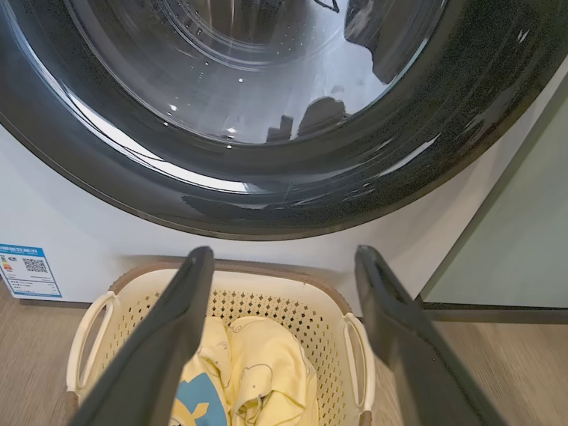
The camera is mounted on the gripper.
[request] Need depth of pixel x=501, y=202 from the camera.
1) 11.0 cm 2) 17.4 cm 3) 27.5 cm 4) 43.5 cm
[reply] 4
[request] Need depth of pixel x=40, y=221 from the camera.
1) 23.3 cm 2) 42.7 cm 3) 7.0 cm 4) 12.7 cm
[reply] 2
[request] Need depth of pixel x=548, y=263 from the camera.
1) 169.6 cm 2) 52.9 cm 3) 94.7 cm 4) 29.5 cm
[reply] 2
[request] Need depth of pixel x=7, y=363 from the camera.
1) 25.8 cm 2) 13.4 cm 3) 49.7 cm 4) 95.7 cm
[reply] 3
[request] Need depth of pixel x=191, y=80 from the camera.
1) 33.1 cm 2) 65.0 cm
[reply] 1
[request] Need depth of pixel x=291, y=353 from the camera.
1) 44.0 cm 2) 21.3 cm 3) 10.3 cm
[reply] 1
